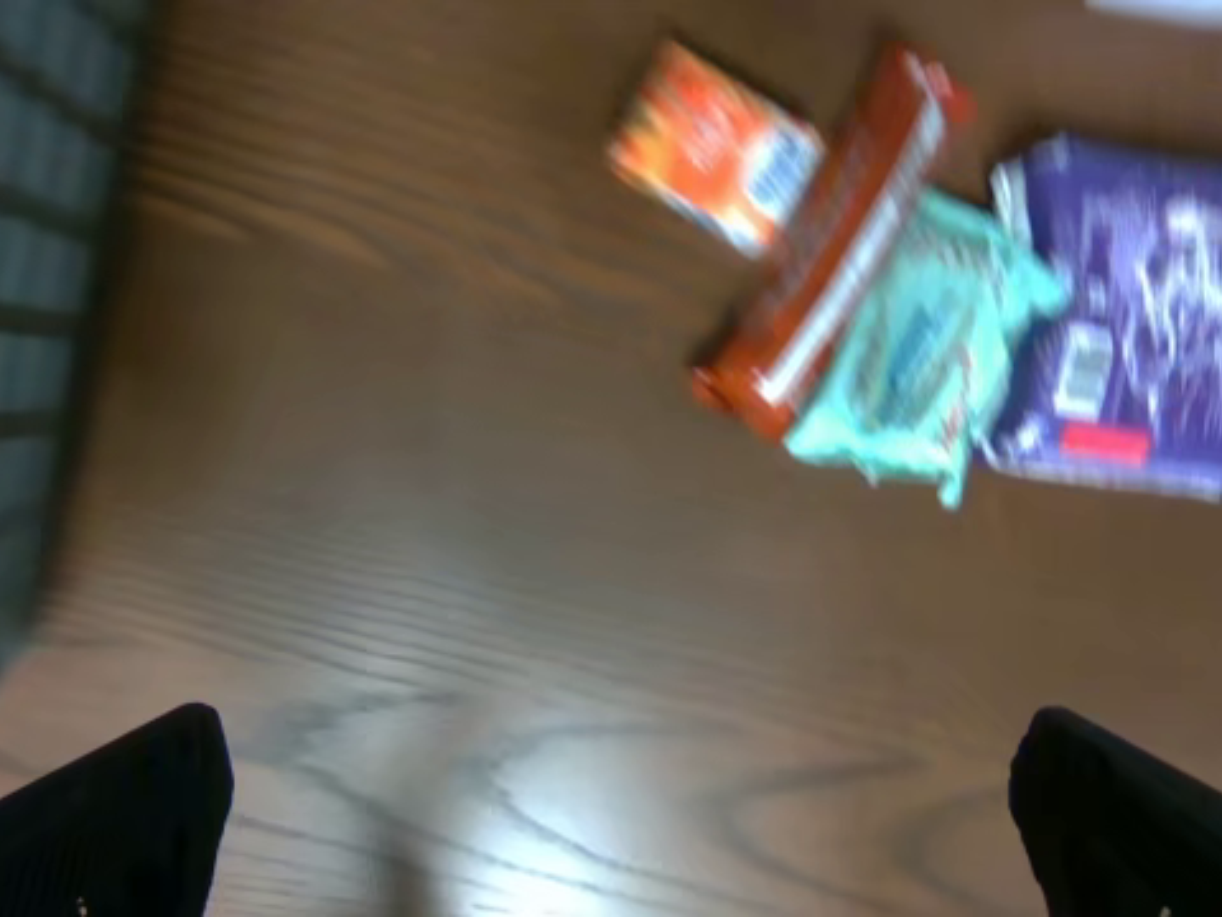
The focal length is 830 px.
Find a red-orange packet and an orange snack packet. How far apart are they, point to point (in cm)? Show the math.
Red-orange packet: pixel (754, 380), depth ~ 35.2 cm
Orange snack packet: pixel (716, 151), depth ~ 33.8 cm
Difference across the image ~ 9.4 cm
Depth difference = 35.2 - 33.8 = 1.4 cm
Straight-line distance = sqrt(difference across the image**2 + depth difference**2) = sqrt(9.4**2 + 1.4**2) = 9.5 cm
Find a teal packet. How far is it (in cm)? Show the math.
Location: (897, 419)
Edges: (869, 476), (1002, 230)
Size in pixels = sqrt((1002 - 869)**2 + (476 - 230)**2) = 280 px
Actual size ~ 11.7 cm
Distance from the camera = focal length * actual size / size in pixels = 830 * 11.7 / 280 = 34.7 cm
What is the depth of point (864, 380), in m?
0.354
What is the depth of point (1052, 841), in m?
0.088
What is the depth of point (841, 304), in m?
0.350
